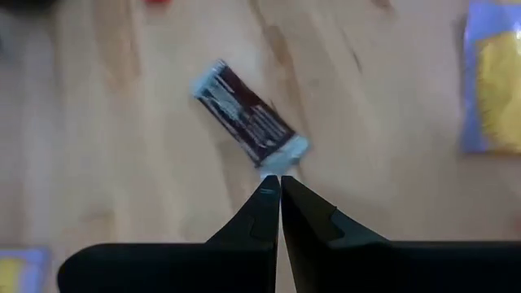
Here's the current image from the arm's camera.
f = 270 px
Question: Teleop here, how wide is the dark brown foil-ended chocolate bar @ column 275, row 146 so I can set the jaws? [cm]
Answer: 3cm

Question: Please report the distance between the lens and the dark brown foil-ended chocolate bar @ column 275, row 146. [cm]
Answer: 16cm

